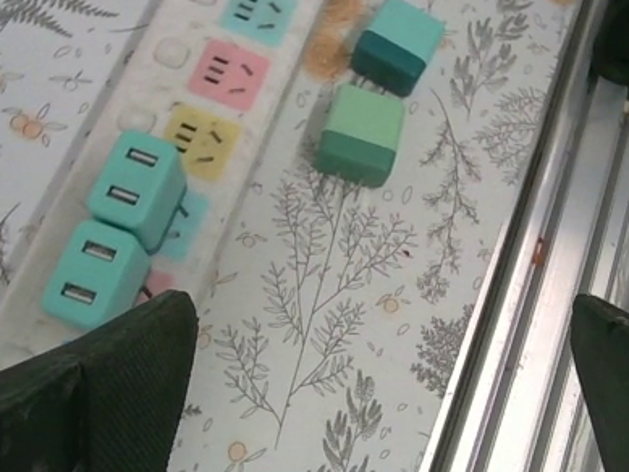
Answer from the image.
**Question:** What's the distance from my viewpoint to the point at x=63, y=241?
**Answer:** ~11.8 in.

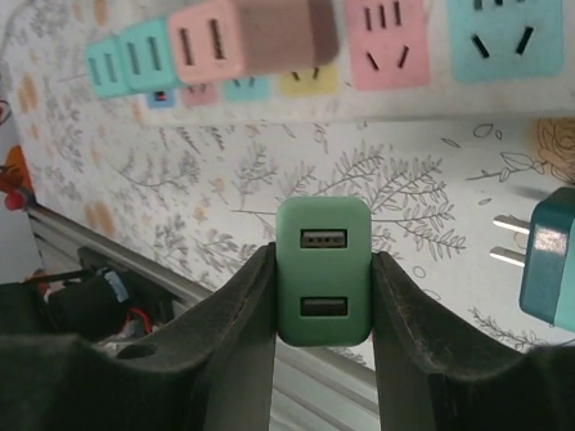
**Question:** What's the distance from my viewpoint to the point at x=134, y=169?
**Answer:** ~16.9 in.

